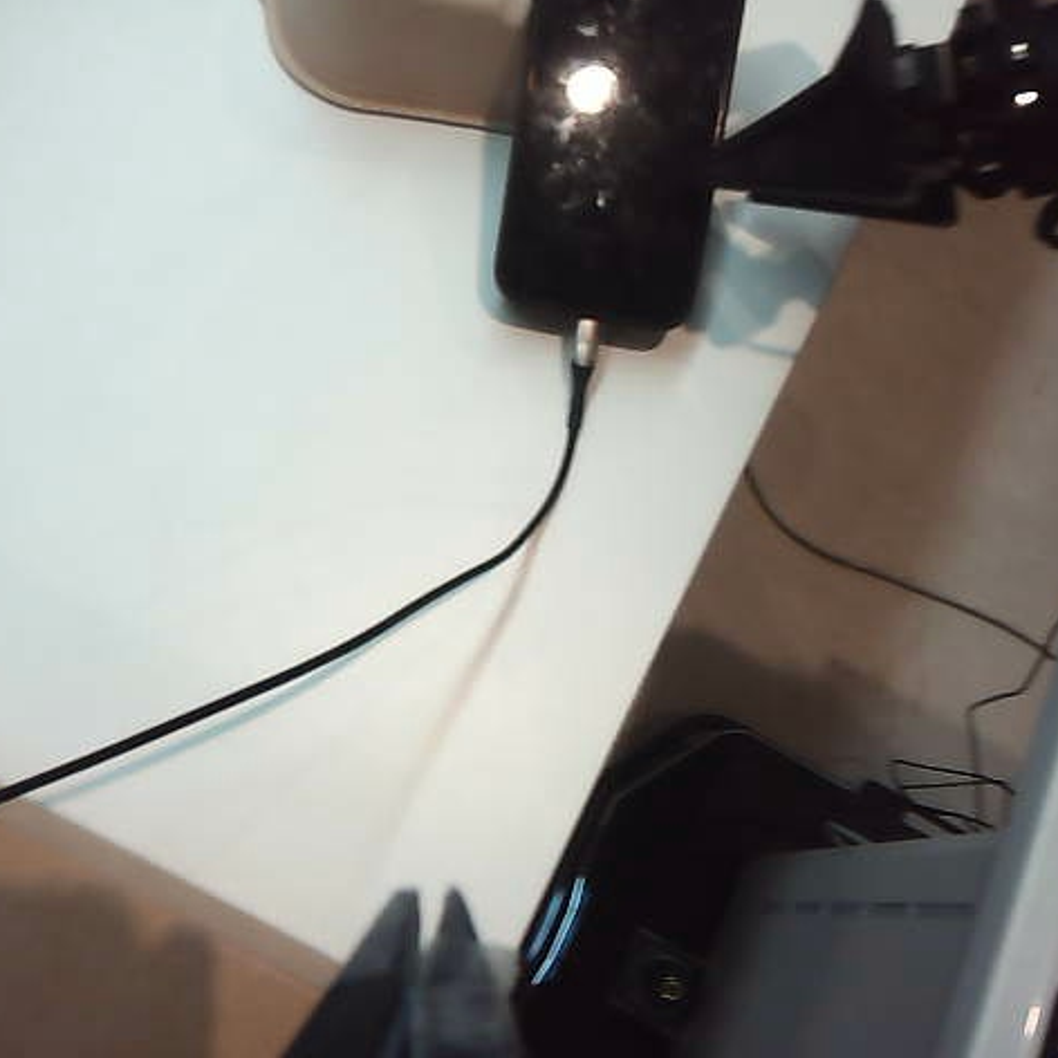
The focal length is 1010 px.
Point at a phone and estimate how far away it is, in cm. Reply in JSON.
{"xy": [630, 59], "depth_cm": 39.4}
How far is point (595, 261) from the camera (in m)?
0.40
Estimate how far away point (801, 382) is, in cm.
132.4
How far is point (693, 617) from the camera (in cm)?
120.4
